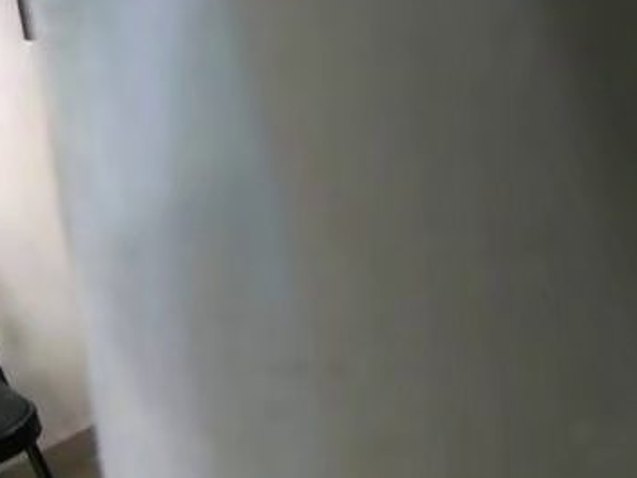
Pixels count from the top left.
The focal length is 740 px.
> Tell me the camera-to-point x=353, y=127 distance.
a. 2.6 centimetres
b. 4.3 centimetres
b. 4.3 centimetres
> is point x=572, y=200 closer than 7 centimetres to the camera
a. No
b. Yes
b. Yes
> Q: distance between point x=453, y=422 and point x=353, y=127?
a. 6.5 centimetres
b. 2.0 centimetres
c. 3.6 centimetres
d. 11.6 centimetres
b. 2.0 centimetres
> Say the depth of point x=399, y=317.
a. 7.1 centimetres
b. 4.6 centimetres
b. 4.6 centimetres
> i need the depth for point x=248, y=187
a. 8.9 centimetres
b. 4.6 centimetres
b. 4.6 centimetres
